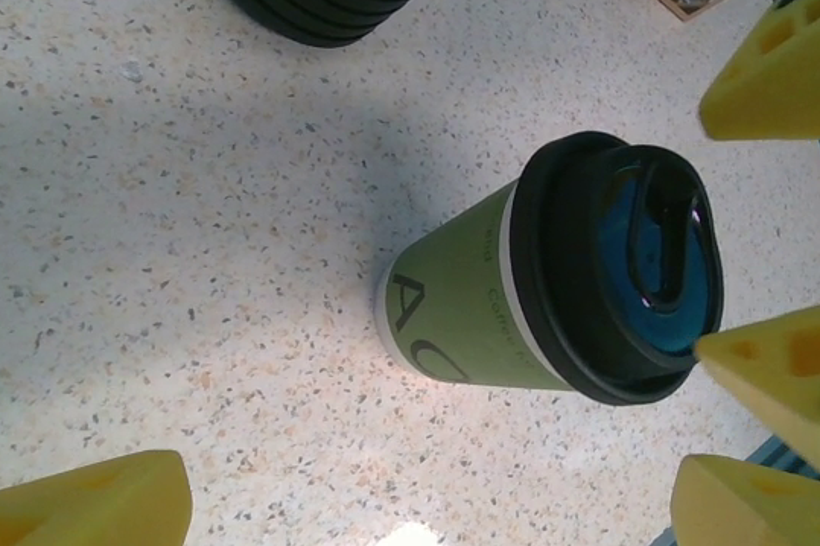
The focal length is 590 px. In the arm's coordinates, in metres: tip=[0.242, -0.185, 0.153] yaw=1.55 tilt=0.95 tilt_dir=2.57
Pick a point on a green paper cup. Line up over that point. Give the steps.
Green paper cup: at (467, 309)
Going straight down, the gripper lands at: (187, 458)
Gap right in the image ~ 0.063 m
Gap up in the image ~ 0.047 m
Image right, in the arm's axes = (cos(yaw), sin(yaw)) = (cos(1.55), sin(1.55)) = (0.021, 1.000)
Image up, in the arm's axes = (-sin(yaw), cos(yaw)) = (-1.000, 0.021)
Move = gap right * image right + gap up * image up = 0.063 * (0.021, 1.000) + 0.047 * (-1.000, 0.021) = (-0.046, 0.064) m
Target = tip + move = (0.242, -0.185) + (-0.046, 0.064) = (0.196, -0.121) m
Distance to move = sqrt((-0.046)**2 + 0.064**2) = 0.079 m
Lined up before moving (within 0.02 m)? 0.079 >= 0.02, so no
